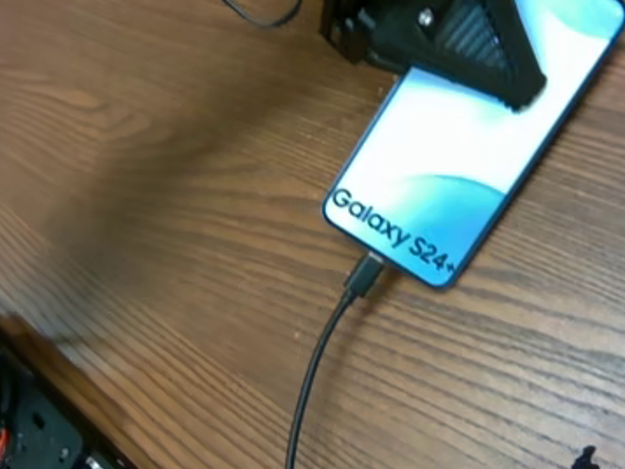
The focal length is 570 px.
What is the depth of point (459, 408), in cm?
26.9
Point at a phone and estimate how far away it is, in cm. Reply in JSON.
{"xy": [440, 165], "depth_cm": 27.6}
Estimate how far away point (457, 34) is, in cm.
25.0
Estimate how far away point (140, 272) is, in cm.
39.5
